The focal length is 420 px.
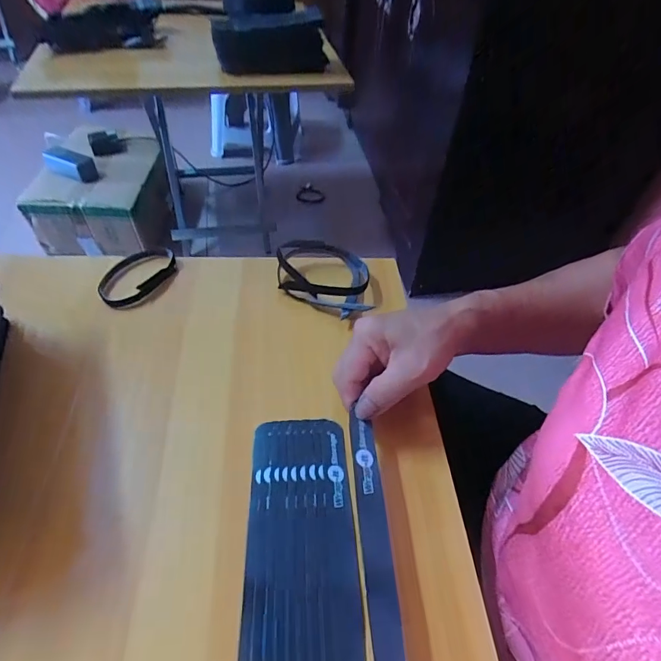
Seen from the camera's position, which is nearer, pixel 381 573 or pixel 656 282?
pixel 656 282

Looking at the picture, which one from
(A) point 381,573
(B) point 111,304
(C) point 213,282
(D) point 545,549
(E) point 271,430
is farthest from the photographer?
(C) point 213,282

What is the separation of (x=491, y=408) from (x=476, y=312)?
0.666 feet

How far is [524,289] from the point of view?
0.350m

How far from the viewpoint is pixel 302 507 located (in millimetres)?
299

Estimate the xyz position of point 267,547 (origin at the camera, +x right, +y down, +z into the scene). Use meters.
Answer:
(-0.043, 0.148, 0.286)

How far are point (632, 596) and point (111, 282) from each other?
45.3cm

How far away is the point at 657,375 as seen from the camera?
0.645 ft

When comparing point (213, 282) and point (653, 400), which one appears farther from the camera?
point (213, 282)

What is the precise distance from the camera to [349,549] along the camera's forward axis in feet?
0.953

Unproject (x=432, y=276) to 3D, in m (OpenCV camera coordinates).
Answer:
(0.266, -0.142, 1.096)

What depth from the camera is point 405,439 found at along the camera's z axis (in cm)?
33.6

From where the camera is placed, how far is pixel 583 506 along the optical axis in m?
0.205

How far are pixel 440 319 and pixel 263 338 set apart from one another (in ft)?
0.738

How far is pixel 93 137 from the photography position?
121.9 centimetres

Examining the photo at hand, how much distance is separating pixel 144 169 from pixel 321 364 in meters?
1.146

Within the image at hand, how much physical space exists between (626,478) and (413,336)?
147 mm

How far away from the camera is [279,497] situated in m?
0.302

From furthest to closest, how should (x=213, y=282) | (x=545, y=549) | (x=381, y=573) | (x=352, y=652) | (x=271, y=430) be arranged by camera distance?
1. (x=213, y=282)
2. (x=271, y=430)
3. (x=381, y=573)
4. (x=352, y=652)
5. (x=545, y=549)

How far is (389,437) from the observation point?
334 mm

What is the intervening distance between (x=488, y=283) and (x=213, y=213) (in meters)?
0.832

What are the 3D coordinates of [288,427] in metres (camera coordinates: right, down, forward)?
(-0.033, 0.077, 0.334)

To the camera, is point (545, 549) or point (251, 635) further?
point (251, 635)
